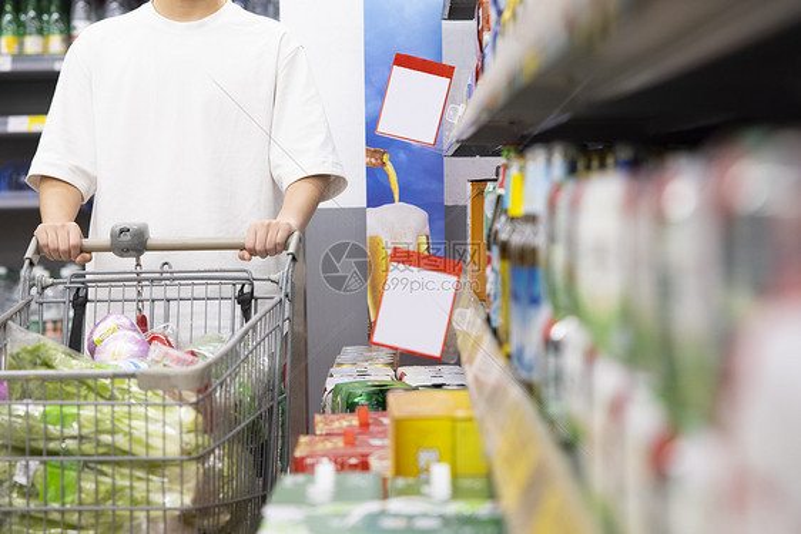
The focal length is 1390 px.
> Which of the boxed product at 339,493 and the green package at 364,395 is at the greater distance from the camera?
the green package
> Could a parallel gripper set to 0.3 meters close around the yellow package at 433,433?
yes
> What would you say the width of the hanging price tag at 416,302 is?
0.14 meters
> Do you think the hanging price tag at 416,302 or the beverage bottle at 529,268 is closer to the camera?
the beverage bottle
> Guess the length of the beverage bottle at 529,268.
0.29 meters
